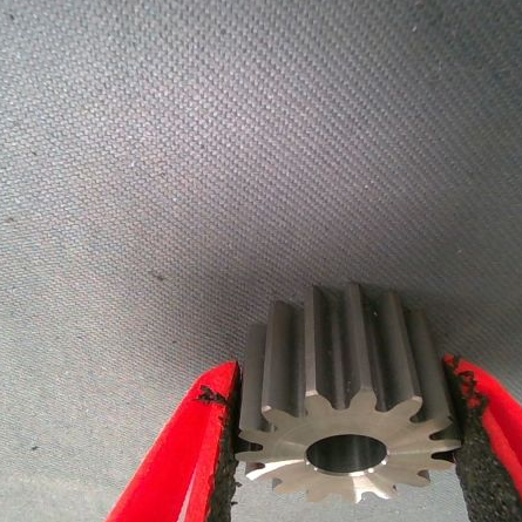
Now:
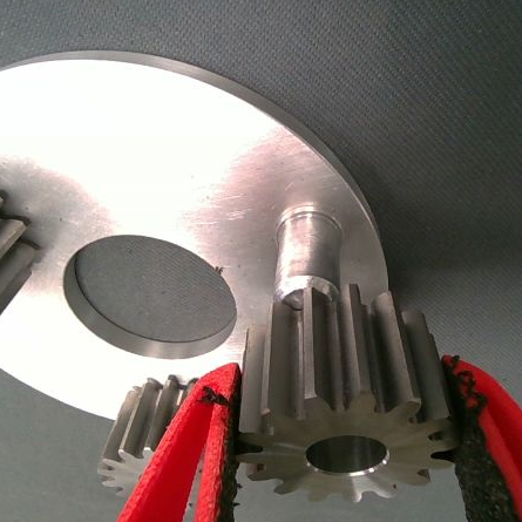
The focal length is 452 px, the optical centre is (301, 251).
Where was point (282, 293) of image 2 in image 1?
moved
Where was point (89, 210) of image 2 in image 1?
out of view
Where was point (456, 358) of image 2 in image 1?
on the gripper
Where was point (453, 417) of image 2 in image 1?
on the gripper
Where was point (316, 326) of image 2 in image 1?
on the gripper
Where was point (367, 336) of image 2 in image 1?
on the gripper
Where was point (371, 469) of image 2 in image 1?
on the gripper
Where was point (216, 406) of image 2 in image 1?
on the gripper
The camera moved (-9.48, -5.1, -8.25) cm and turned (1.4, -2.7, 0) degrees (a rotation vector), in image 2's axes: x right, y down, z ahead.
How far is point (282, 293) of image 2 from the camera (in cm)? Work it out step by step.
Same point in image 1: it moved, so can't triangulate
Depth ≈ 9.1 cm
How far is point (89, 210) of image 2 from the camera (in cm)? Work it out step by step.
Same point in image 1: out of view, so can't triangulate
Depth ≈ 10.9 cm
